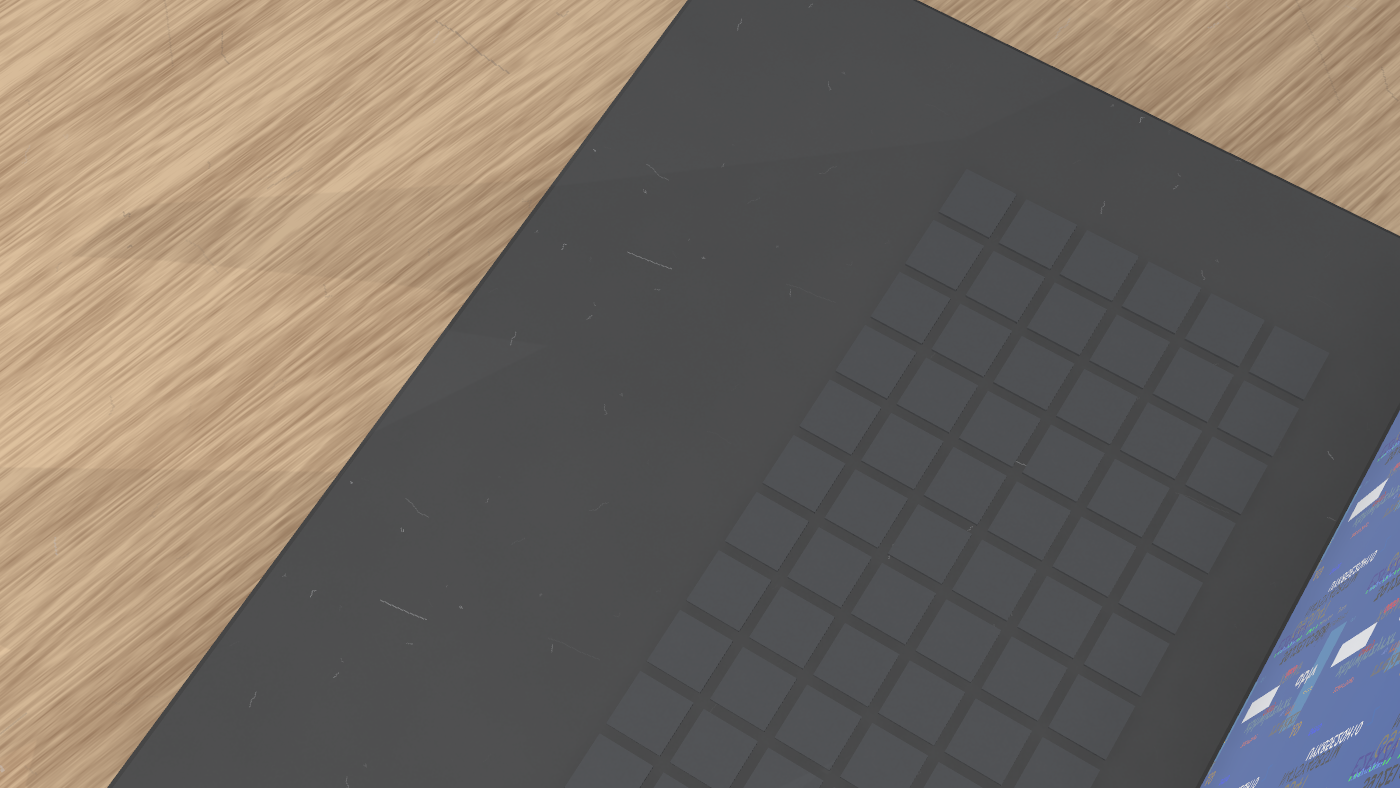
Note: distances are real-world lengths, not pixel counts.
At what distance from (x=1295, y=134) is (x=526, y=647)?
0.27m

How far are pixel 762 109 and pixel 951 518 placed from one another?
0.13 m

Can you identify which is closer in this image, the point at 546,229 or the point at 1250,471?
the point at 1250,471

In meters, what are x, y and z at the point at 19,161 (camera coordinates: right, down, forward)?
(-0.200, -0.068, 0.602)

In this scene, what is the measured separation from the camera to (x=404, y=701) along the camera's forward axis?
0.52 meters

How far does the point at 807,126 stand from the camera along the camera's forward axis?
23.02 inches

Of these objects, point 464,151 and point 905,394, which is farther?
point 464,151

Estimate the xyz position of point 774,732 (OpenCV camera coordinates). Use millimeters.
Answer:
(19, 85, 514)

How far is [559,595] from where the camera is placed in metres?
0.53

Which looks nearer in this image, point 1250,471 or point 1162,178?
point 1250,471

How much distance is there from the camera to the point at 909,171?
0.58 m

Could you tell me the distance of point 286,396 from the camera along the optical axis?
569mm

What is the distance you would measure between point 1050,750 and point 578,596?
12.6 cm

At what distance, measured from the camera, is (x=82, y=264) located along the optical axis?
23.13 inches

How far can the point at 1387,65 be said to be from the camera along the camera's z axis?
601 millimetres

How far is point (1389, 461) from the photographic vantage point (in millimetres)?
508

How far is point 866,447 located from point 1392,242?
158 mm

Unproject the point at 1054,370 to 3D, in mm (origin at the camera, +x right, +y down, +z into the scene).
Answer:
(95, -6, 550)

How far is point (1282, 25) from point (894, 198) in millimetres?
135

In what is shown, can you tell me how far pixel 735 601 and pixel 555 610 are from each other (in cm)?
4.7

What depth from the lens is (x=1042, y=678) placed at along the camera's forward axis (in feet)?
1.69
